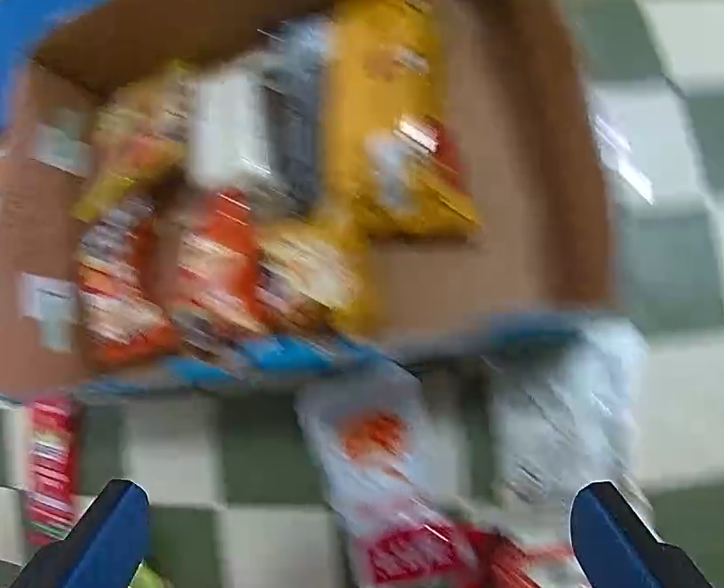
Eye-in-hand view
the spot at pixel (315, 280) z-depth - 287 mm
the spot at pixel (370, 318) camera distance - 298 mm
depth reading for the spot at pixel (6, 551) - 421 mm
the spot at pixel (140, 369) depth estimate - 366 mm
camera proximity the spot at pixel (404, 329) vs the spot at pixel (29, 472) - The spot at pixel (404, 329)
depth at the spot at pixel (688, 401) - 260 mm
